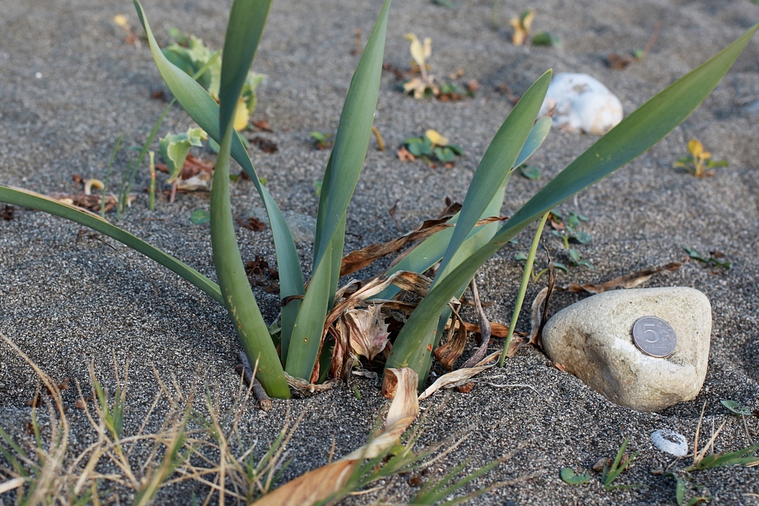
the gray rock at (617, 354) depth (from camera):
22.4 inches.
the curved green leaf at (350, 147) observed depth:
19.8 inches.
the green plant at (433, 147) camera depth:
30.5 inches.
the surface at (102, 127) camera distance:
30.7 inches.
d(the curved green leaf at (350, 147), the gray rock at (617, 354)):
7.6 inches.
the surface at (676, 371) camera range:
22.2 inches.
